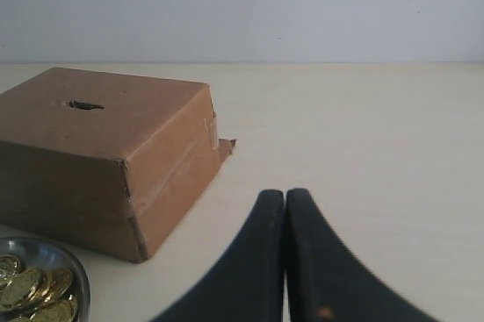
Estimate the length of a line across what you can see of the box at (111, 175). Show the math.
Physical size ≈ 17.6 cm
Edges: (103, 252), (122, 74)
Size in the image = √((122 - 103)² + (252 - 74)²) = 179 px
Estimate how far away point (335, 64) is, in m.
0.724
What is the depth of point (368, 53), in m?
0.712
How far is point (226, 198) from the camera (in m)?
0.445
